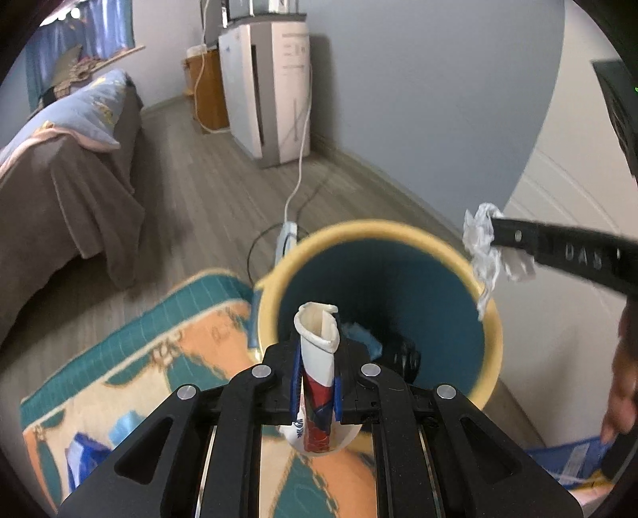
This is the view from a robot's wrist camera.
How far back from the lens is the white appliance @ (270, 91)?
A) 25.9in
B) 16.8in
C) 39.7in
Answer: A
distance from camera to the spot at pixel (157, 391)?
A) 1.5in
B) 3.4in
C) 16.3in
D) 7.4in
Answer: D
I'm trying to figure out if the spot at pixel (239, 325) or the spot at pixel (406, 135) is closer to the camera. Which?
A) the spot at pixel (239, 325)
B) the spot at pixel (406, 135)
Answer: A
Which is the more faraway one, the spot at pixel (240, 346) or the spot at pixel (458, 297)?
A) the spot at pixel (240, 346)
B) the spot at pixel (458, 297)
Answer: B
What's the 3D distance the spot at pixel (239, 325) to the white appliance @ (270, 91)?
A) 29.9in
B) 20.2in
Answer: A
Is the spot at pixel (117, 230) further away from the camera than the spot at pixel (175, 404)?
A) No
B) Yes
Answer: B
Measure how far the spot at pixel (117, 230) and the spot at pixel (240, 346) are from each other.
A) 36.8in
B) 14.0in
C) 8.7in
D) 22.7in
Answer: D
